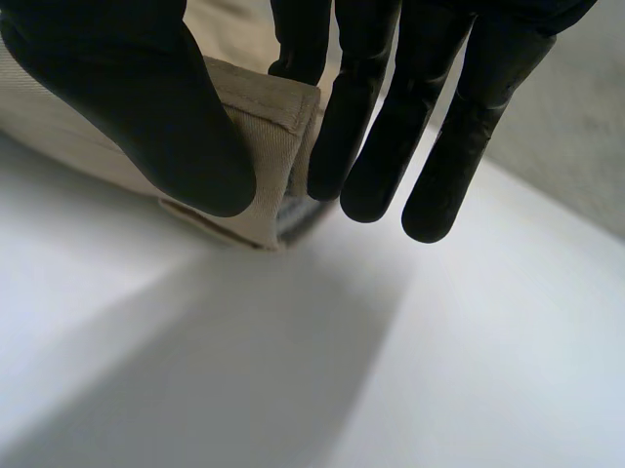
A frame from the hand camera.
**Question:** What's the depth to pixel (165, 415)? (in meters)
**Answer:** around 0.197 m

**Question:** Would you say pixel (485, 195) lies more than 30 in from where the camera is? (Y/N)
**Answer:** N

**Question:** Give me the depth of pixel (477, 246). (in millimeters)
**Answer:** around 380 mm

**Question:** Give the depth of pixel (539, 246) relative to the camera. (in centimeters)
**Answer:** around 41.8 cm

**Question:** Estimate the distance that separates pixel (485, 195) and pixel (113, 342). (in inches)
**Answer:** around 16.3 in

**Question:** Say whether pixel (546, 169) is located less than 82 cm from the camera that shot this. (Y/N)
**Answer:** Y

